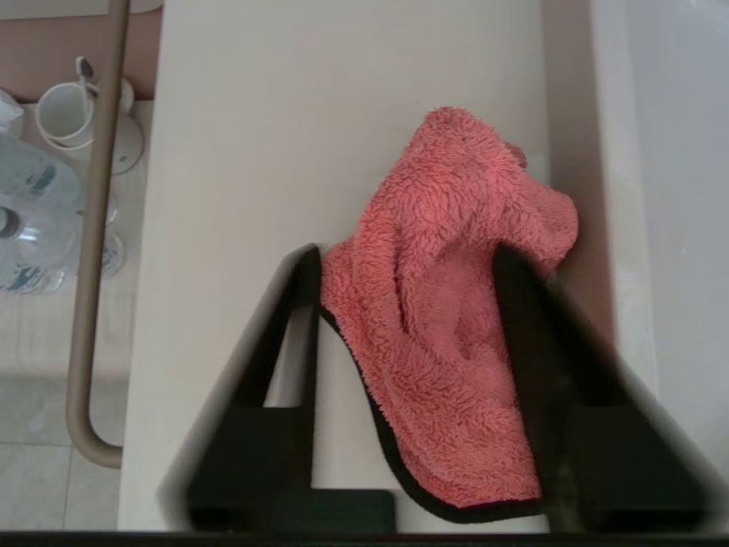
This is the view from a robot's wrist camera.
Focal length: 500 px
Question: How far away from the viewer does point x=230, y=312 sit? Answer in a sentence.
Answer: Point x=230, y=312 appears at a camera distance of 0.255 m.

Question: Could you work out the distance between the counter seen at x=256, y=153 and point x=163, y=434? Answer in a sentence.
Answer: The real-world distance between the counter seen at x=256, y=153 and point x=163, y=434 is approximately 0.153 m.

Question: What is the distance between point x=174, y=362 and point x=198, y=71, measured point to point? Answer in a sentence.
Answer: Point x=174, y=362 and point x=198, y=71 are 0.157 m apart.

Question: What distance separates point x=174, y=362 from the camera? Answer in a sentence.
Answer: From the viewpoint of this photo, point x=174, y=362 is 0.253 m away.

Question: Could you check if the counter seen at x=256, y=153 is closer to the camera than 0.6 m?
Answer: Yes.

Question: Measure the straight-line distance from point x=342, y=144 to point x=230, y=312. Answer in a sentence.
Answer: The 3D distance between point x=342, y=144 and point x=230, y=312 comes to 0.105 m.

